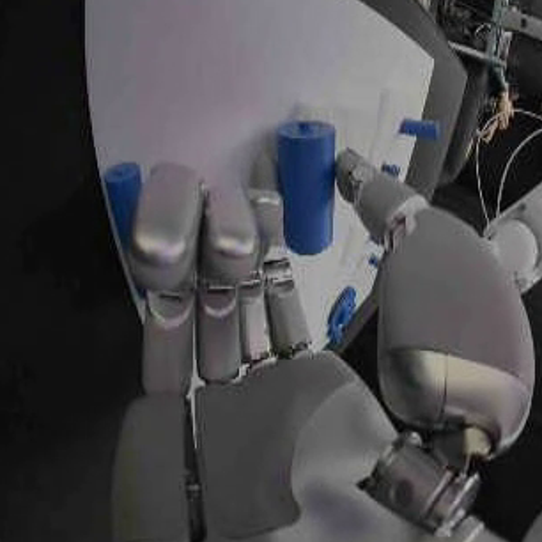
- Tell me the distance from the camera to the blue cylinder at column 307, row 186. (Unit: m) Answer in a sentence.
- The camera's distance to the blue cylinder at column 307, row 186 comes out to 0.12 m.
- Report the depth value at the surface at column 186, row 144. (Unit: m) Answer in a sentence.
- The distance between the lens and the surface at column 186, row 144 is 0.10 m.
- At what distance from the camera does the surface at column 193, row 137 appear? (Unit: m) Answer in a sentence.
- Along the camera's viewing axis, the surface at column 193, row 137 is 0.10 m out.
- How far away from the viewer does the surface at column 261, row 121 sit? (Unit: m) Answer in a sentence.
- The distance from the camera to the surface at column 261, row 121 is 0.12 m.
